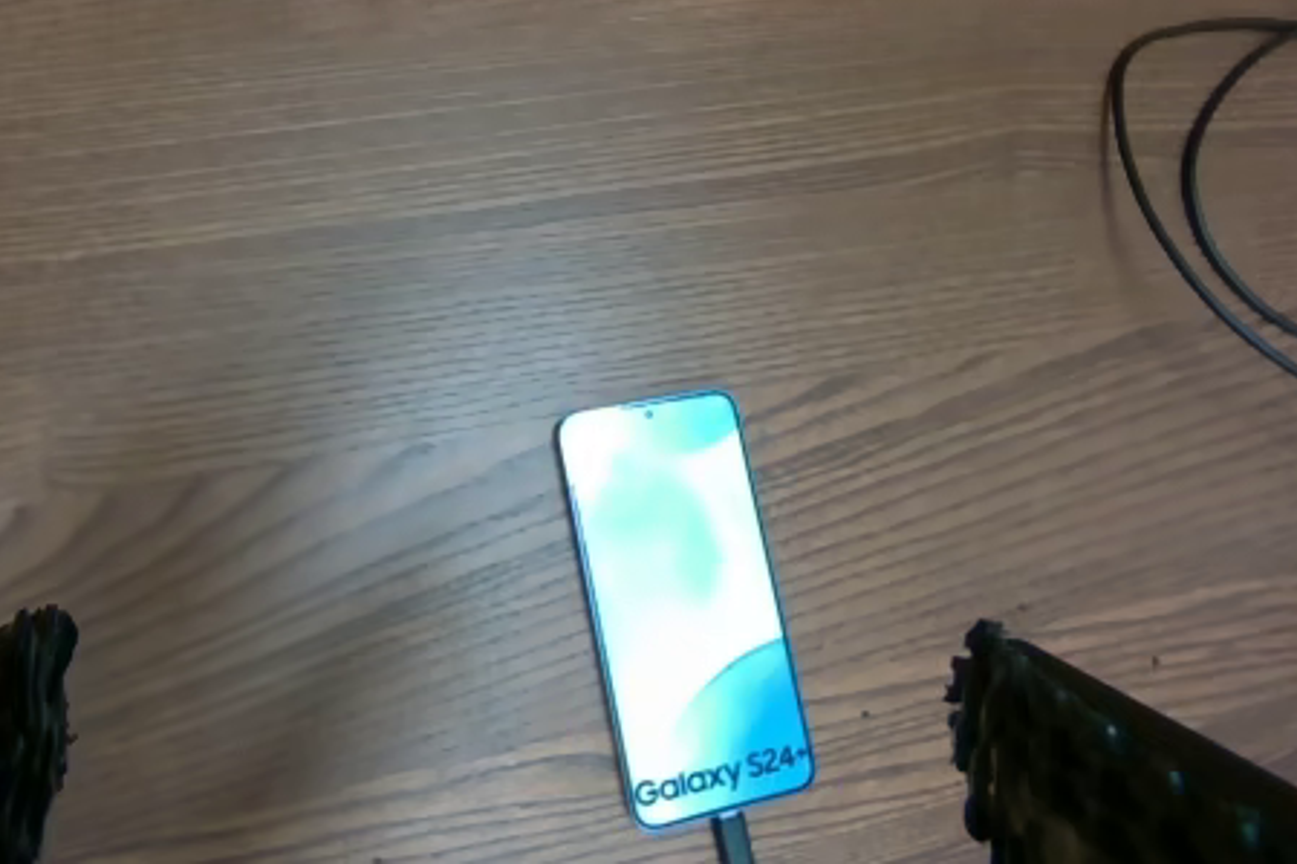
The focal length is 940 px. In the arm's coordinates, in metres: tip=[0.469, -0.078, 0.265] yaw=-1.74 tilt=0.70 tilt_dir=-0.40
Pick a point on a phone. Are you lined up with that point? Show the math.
Phone: pixel (703, 689)
Spot straight below the gripper: (381, 587)
Gap right in the picture: about 0.122 m
Gap up in the picture: about -0.037 m
Picture right, in the arm's axes = (cos(yaw), sin(yaw)) = (cos(-1.74), sin(-1.74)) = (-0.168, -0.986)
Picture up, in the arm's axes = (-sin(yaw), cos(yaw)) = (0.986, -0.168)
Move = gap right * picture right + gap up * picture up = 0.122 * (-0.168, -0.986) + (-0.037) * (0.986, -0.168) = (-0.057, -0.114) m
Target = tip + move = (0.469, -0.078) + (-0.057, -0.114) = (0.412, -0.192) m
Distance to move = sqrt((-0.057)^2 + (-0.114)^2) = 0.127 m
Lined up (within 0.02 m)? 0.127 >= 0.02, so no
